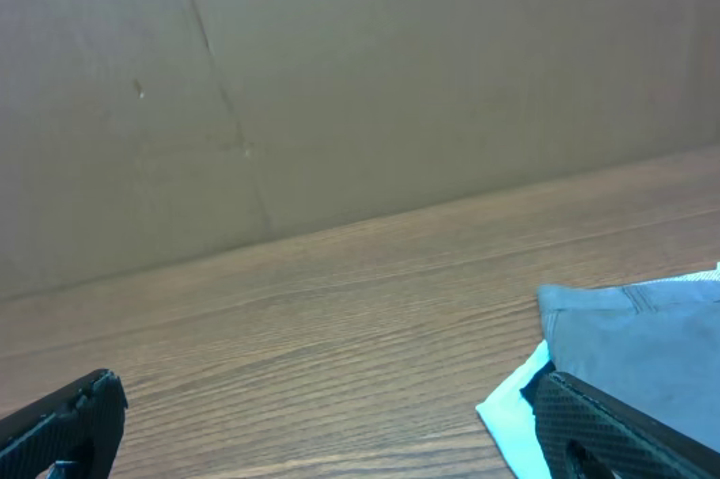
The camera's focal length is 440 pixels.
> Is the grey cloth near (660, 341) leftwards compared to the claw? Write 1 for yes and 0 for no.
0
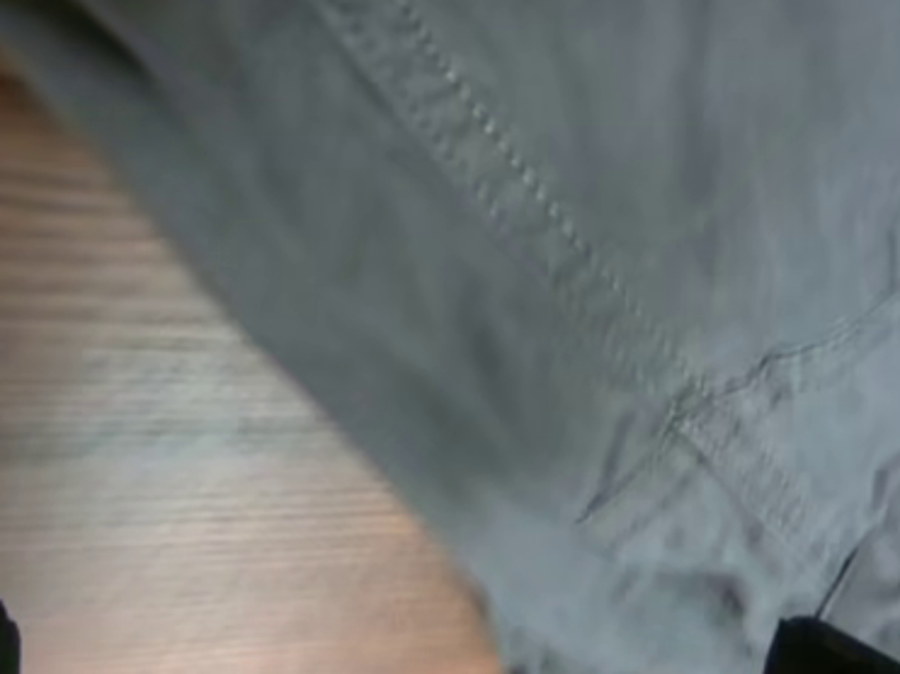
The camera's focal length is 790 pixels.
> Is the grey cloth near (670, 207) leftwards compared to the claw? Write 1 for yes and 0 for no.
0
